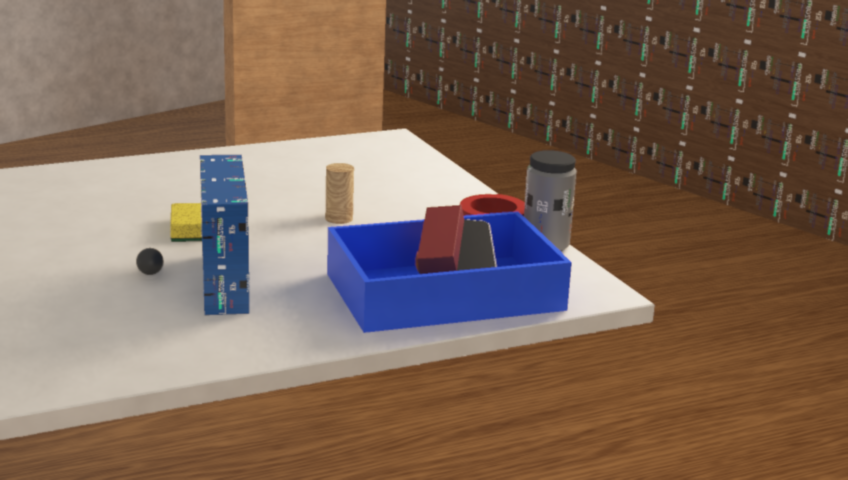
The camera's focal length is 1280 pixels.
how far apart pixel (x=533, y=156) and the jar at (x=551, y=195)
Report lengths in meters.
0.07 m

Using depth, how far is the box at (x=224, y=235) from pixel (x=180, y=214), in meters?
0.33 m

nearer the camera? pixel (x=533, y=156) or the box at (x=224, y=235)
The box at (x=224, y=235)

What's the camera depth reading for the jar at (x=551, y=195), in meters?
1.96 m

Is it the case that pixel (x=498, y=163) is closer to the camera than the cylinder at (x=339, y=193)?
No

